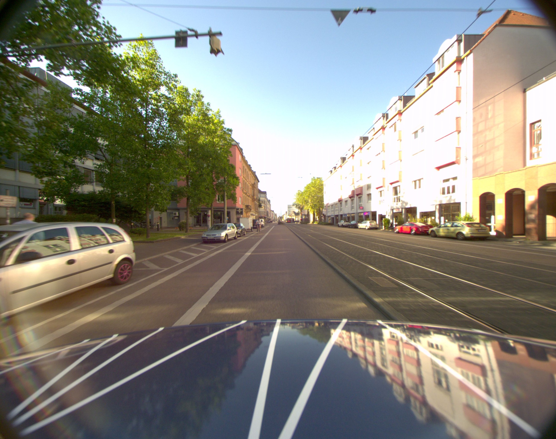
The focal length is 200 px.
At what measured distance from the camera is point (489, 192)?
16254 millimetres

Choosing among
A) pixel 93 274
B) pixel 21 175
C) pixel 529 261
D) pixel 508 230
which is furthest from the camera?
pixel 21 175

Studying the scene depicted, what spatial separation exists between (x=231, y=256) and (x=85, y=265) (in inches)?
218

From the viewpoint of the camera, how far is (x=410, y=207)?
95.7ft

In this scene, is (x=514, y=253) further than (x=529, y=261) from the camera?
Yes

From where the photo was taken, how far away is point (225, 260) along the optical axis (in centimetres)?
832

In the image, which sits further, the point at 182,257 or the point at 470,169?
the point at 470,169

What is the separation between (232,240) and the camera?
16.8 m

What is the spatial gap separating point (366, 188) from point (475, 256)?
32058 mm

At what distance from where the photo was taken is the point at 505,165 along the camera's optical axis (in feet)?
54.4

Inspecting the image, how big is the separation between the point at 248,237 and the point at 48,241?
52.7 ft

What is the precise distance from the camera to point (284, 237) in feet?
51.2

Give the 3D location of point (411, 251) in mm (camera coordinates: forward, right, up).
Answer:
(8268, 5598, -1259)

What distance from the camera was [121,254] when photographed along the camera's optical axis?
5012 mm

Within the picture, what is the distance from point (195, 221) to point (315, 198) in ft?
159

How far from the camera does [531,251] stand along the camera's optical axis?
868 cm

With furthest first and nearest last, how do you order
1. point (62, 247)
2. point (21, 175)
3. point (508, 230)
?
point (21, 175)
point (508, 230)
point (62, 247)

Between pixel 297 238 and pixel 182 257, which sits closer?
pixel 182 257

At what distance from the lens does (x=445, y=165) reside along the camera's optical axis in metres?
19.3

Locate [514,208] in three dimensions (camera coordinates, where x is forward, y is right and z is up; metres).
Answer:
(16.67, 20.06, 1.14)

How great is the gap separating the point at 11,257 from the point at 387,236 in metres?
18.6

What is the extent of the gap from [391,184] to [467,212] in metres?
12.7

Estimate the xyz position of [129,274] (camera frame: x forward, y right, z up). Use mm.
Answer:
(5221, -4014, -1413)
